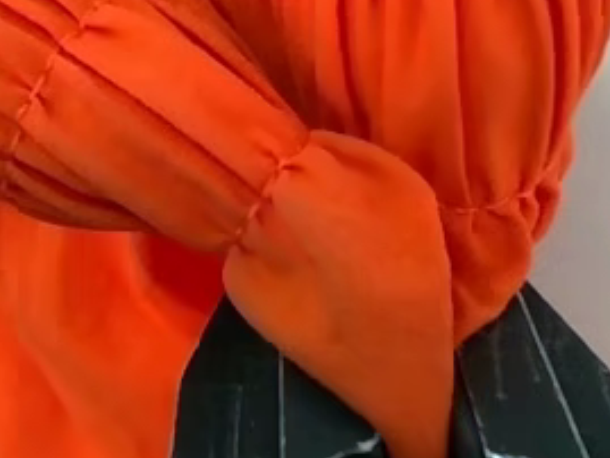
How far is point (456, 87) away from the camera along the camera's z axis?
65 millimetres

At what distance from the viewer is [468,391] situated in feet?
0.213

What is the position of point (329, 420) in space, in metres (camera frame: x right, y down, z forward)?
(0.002, 0.013, 0.062)

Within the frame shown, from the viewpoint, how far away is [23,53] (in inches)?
2.62

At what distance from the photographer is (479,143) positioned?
68mm

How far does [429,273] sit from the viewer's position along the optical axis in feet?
0.205

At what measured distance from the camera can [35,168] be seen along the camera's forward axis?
6.9cm

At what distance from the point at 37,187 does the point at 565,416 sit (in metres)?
0.043

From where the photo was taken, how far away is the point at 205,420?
2.41 inches

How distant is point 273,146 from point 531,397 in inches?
1.01

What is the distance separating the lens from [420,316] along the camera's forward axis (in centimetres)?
6.2

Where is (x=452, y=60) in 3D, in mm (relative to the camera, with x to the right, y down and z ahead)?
(11, -12, 65)

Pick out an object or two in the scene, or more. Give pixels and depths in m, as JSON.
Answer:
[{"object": "waistband", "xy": [357, 232], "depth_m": 0.062}]

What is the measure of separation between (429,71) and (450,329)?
0.019 m

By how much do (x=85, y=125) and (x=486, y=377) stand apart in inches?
1.36
